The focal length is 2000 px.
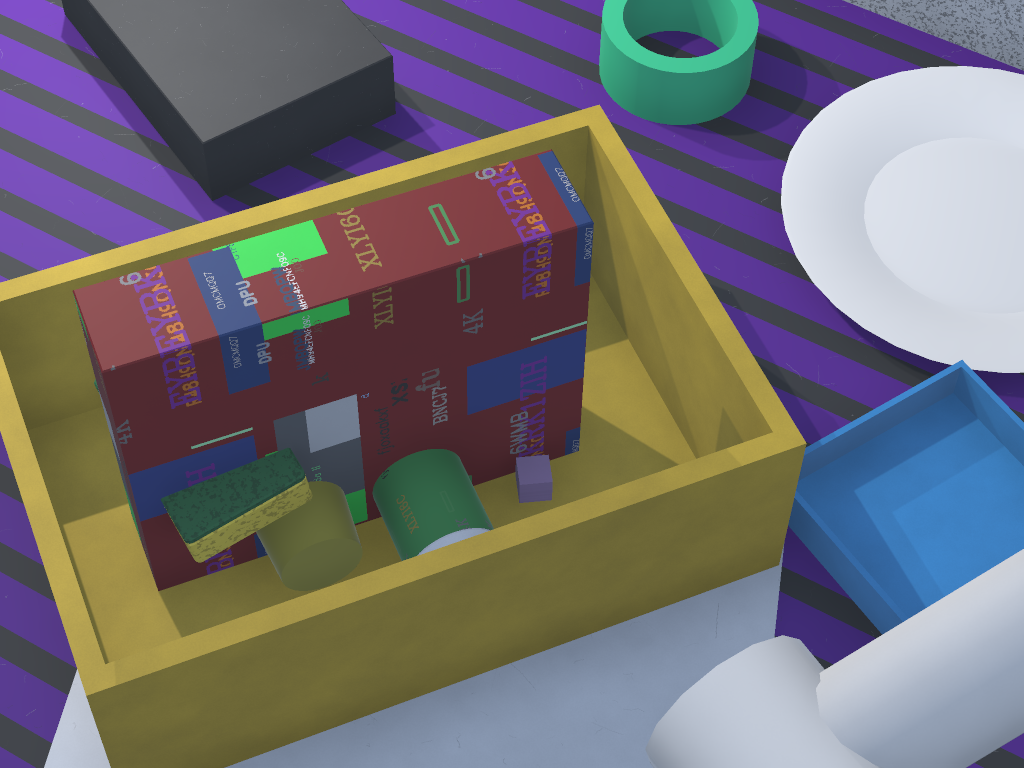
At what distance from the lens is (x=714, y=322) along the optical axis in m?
1.073

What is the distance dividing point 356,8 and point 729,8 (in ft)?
0.850

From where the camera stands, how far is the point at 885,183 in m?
1.291

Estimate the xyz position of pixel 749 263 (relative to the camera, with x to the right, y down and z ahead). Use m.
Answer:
(0.149, -0.076, 1.255)

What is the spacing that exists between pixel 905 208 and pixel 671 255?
0.246 m

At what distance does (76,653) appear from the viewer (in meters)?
0.950

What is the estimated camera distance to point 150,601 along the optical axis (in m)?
1.102

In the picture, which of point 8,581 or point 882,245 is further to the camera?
point 882,245

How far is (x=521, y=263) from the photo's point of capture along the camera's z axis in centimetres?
100.4

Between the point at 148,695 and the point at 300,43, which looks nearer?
the point at 148,695

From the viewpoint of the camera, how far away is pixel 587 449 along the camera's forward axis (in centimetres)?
116.5

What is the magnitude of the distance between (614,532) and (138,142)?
479 mm

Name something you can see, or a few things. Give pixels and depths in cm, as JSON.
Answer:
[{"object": "tray", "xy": [915, 495], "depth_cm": 115.0}, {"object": "box", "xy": [350, 347], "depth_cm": 100.2}]

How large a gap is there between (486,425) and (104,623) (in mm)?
235

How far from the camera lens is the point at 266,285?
0.974 metres

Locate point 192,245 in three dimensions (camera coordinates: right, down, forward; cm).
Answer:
(-17.6, -7.6, 110.3)

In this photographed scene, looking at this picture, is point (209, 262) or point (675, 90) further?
point (675, 90)

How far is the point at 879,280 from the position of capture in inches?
48.72
